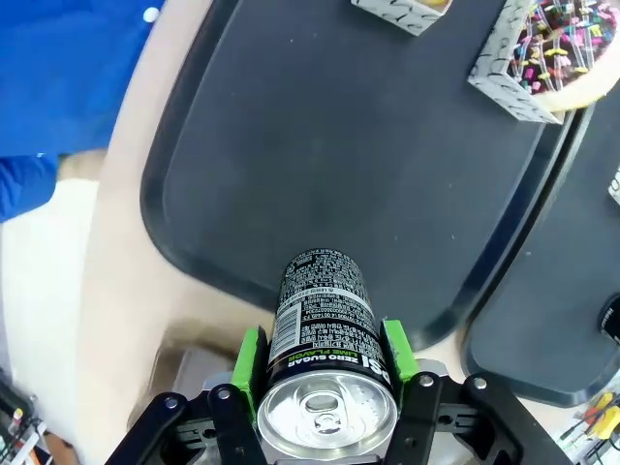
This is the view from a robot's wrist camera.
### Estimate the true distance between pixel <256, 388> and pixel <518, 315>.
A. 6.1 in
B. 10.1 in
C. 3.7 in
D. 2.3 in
B. 10.1 in

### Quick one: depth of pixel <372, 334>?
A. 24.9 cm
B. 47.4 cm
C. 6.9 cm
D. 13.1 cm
D. 13.1 cm

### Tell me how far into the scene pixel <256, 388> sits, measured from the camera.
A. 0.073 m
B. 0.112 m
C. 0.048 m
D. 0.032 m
B. 0.112 m

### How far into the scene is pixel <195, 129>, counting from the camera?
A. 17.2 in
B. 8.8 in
B. 8.8 in

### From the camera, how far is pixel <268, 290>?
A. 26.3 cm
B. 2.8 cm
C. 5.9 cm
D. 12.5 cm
A. 26.3 cm

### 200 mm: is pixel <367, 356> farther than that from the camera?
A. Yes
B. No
B. No

